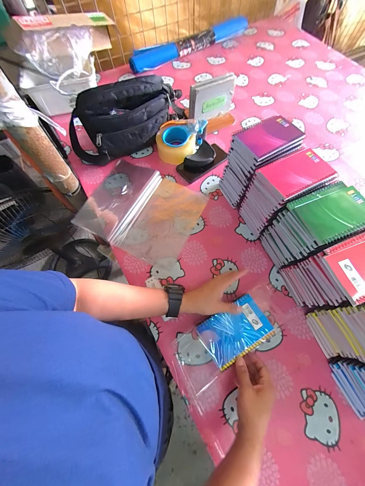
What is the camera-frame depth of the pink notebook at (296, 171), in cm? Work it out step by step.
Opposite edges: (255, 179), (315, 152)
Real size parallel to the image plane ~ 13.2 cm
Size in pixels = sqrt((315 - 255)**2 + (179 - 152)**2) = 66 px
Focal length ~ 200 px
Depth = focal length * real size / size in pixels = 200 * 13.2 / 66 = 40.0 cm
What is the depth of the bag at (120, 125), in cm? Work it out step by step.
Opposite edges: (69, 138), (182, 93)
Real size parallel to the image plane ~ 35.8 cm
Size in pixels = sqrt((182 - 69)**2 + (138 - 93)**2) = 122 px
Depth = focal length * real size / size in pixels = 200 * 35.8 / 122 = 58.7 cm
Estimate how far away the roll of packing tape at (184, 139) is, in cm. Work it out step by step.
Opposite edges: (155, 137), (204, 137)
Real size parallel to the image plane ~ 15.5 cm
Size in pixels = 204 - 155 = 49 px
Depth = focal length * real size / size in pixels = 200 * 15.5 / 49 = 63.3 cm
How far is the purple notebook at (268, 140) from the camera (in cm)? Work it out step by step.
Opposite edges: (239, 153), (294, 125)
Real size parallel to the image plane ~ 13.6 cm
Size in pixels = sqrt((294 - 239)**2 + (153 - 125)**2) = 62 px
Depth = focal length * real size / size in pixels = 200 * 13.6 / 62 = 43.9 cm
